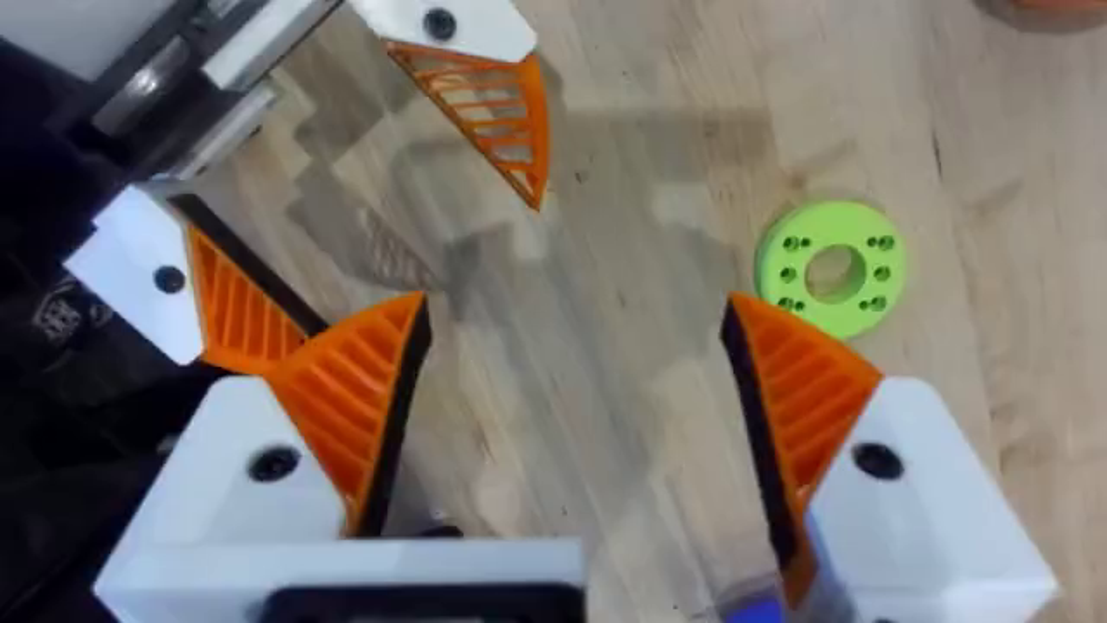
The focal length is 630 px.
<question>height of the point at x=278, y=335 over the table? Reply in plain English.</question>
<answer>Its height is 17.5 centimetres.</answer>
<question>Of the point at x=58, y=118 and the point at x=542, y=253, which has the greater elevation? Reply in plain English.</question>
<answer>The point at x=58, y=118 is higher.</answer>
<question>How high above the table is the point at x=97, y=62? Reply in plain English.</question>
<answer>Its height is 20.4 centimetres.</answer>
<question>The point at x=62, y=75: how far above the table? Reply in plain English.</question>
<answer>Its height is 20.6 centimetres.</answer>
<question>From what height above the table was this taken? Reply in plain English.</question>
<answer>It's 40.1 centimetres up.</answer>
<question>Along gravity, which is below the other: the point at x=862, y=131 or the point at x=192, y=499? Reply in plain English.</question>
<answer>The point at x=862, y=131 is lower.</answer>
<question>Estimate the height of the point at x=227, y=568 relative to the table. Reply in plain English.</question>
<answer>Its height is 33.6 centimetres.</answer>
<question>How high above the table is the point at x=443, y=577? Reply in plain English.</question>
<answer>It's 33.8 centimetres up.</answer>
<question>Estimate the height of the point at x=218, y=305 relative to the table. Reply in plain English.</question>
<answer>Its height is 17.9 centimetres.</answer>
